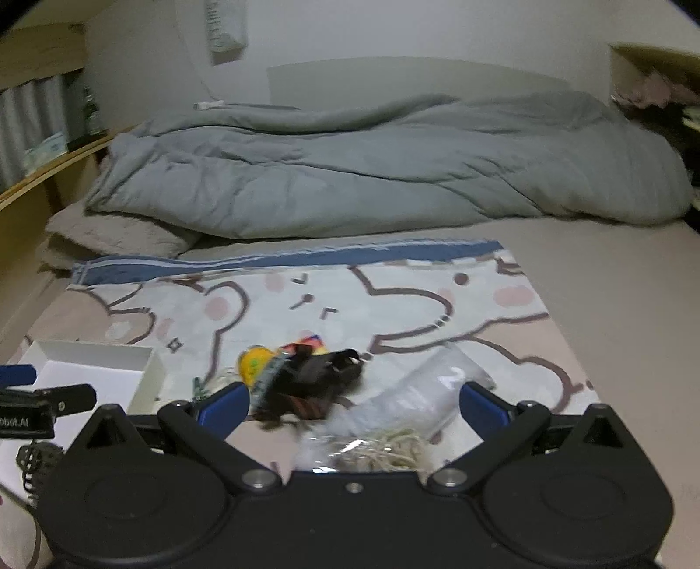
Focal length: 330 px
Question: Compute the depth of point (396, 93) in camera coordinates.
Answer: Somewhere near 945 mm.

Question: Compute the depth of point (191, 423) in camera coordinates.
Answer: Somewhere near 73 mm.

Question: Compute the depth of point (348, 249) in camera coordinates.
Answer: Somewhere near 601 mm.

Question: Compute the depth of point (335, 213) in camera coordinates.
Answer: Somewhere near 659 mm.

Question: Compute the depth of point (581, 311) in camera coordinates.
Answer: Somewhere near 437 mm.

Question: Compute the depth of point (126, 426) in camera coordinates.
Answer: Somewhere near 65 mm.

